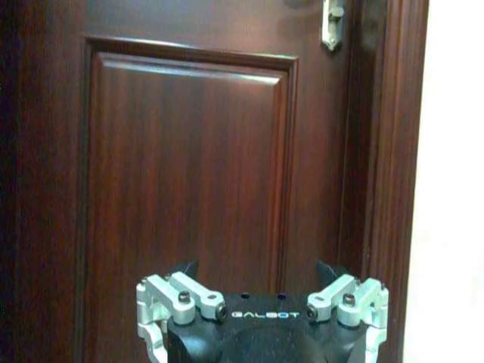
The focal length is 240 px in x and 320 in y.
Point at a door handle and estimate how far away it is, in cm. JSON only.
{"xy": [333, 35], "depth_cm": 50.9}
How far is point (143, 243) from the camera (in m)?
0.510
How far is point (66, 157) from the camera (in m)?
0.493
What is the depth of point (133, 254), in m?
0.510
